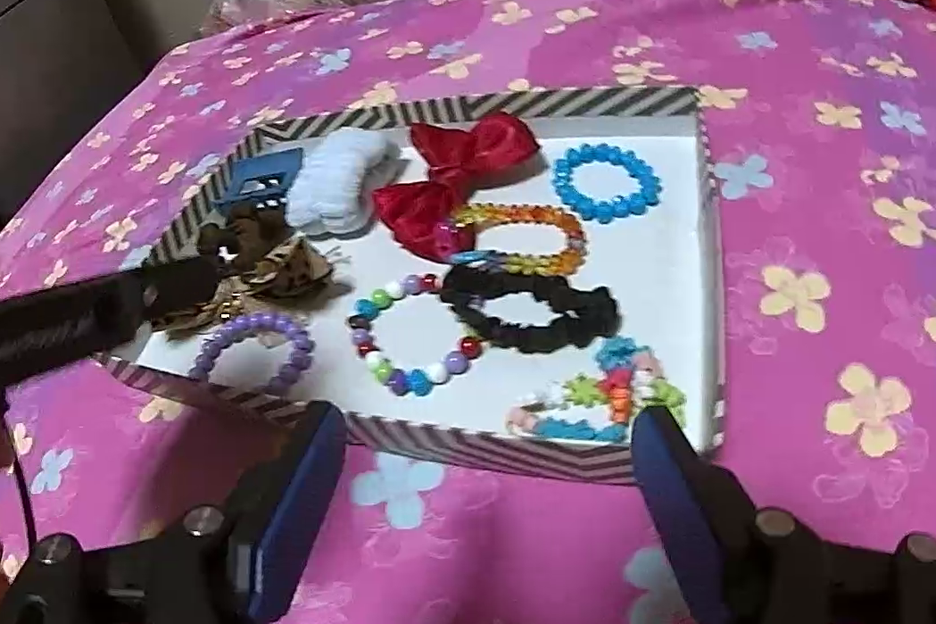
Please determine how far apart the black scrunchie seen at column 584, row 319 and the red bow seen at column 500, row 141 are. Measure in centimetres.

13.5 centimetres

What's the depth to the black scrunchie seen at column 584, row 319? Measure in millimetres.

227 millimetres

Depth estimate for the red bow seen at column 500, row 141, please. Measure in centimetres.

31.6 centimetres

